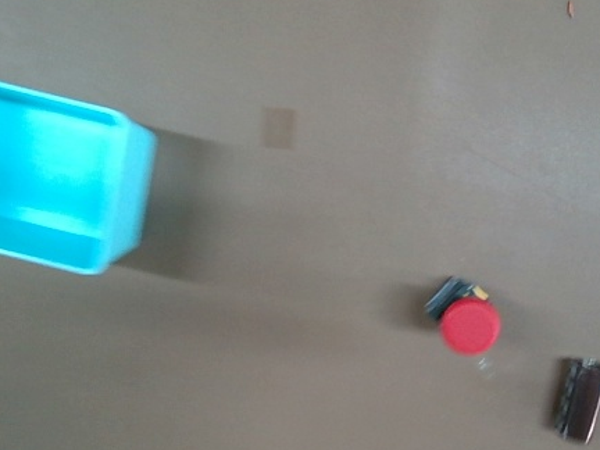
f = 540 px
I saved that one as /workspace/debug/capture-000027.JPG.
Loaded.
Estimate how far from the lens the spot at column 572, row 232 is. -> Approximately 0.402 m
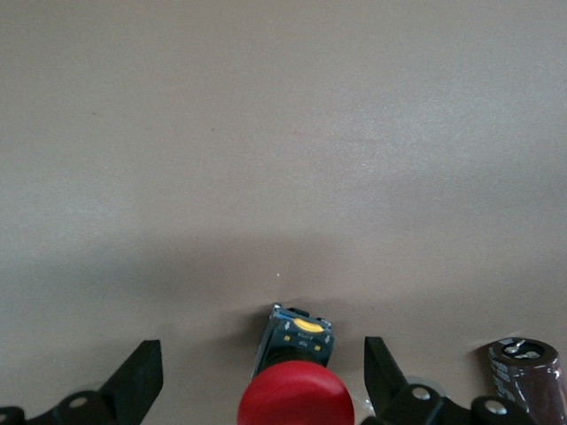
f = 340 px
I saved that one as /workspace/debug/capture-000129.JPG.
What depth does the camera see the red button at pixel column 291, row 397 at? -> Approximately 0.117 m
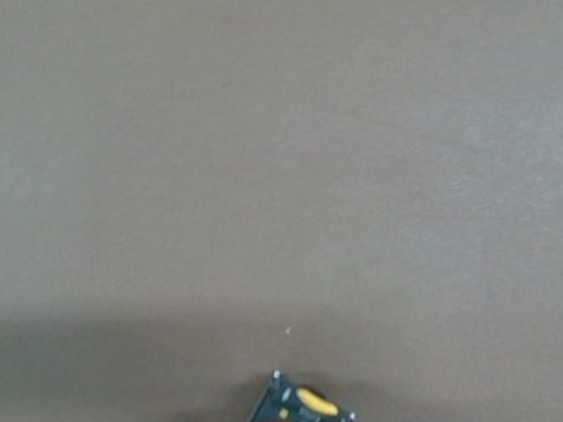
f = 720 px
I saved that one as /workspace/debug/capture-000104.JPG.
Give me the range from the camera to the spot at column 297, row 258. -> Approximately 0.240 m
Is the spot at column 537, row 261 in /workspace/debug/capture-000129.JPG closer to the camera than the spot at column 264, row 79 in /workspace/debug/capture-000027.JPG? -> Yes
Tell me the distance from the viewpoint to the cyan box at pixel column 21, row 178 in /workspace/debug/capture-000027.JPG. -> Approximately 0.449 m
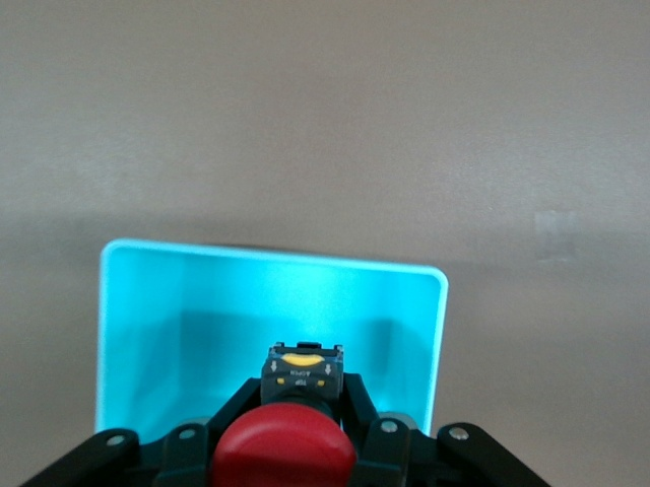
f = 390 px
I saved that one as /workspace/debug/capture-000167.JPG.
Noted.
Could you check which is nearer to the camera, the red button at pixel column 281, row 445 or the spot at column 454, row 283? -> The red button at pixel column 281, row 445
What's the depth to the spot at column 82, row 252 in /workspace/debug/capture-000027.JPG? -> Approximately 0.416 m
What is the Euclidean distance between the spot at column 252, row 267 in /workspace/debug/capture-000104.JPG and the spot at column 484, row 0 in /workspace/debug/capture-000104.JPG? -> Approximately 0.116 m
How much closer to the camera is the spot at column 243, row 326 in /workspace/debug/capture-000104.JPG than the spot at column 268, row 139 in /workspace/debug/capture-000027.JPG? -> 0.180 m
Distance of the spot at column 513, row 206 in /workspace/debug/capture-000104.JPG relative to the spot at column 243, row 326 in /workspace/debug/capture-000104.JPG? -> Approximately 0.099 m
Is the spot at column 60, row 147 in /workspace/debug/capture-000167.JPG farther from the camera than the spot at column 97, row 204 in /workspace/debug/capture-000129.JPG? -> Yes
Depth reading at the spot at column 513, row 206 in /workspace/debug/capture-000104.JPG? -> Approximately 0.237 m
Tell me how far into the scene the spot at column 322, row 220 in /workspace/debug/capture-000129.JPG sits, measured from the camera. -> Approximately 0.179 m
